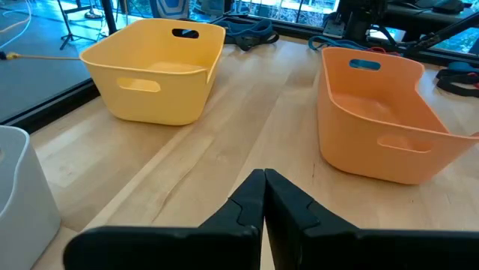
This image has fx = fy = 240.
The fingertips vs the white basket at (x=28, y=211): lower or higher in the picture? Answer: higher
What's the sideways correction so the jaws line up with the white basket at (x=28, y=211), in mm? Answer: 139 millimetres to the left
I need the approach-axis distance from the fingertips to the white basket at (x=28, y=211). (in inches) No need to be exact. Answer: 1 inch
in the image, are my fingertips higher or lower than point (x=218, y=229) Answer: higher
